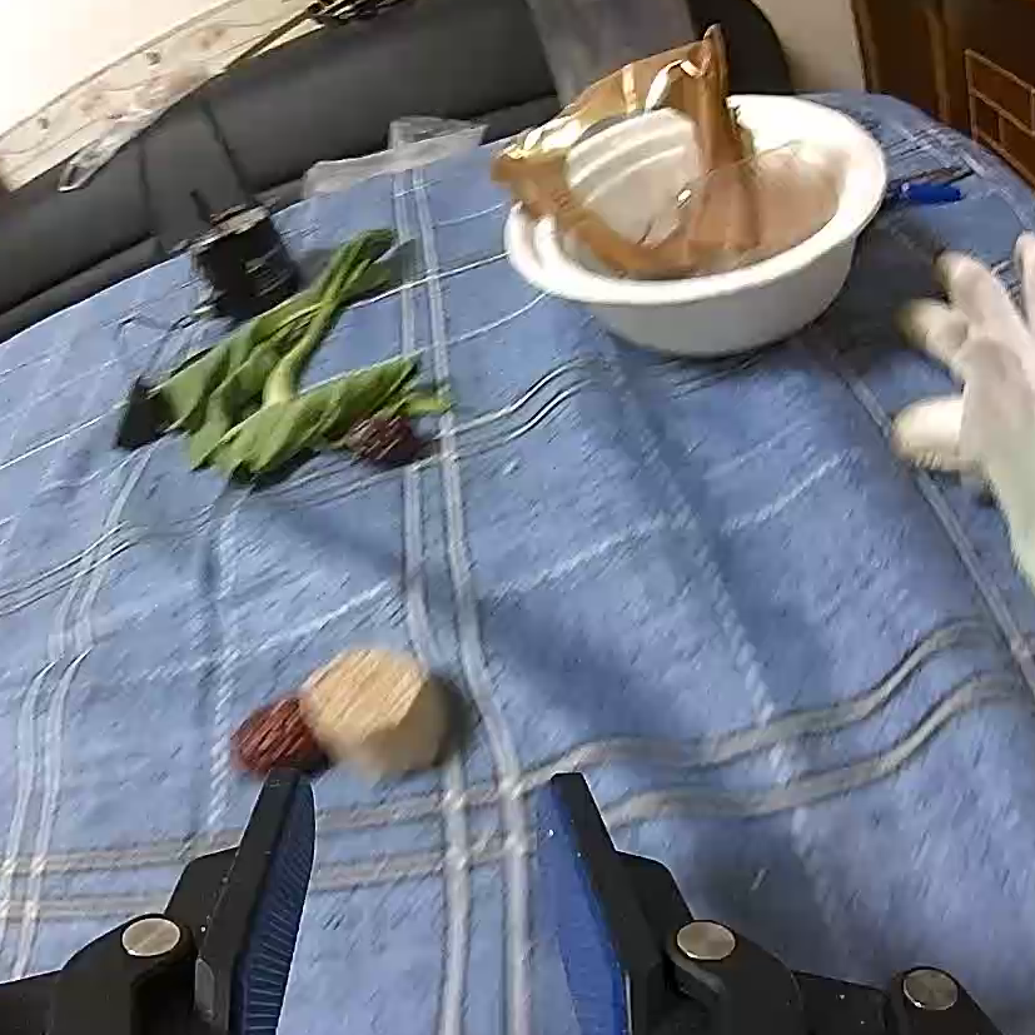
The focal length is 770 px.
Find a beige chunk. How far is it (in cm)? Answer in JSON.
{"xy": [378, 713], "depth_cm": 18.4}
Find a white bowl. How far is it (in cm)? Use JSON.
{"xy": [726, 313], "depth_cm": 22.4}
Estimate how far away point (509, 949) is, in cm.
15.2
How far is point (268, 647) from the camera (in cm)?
24.0
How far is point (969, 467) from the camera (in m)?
0.168
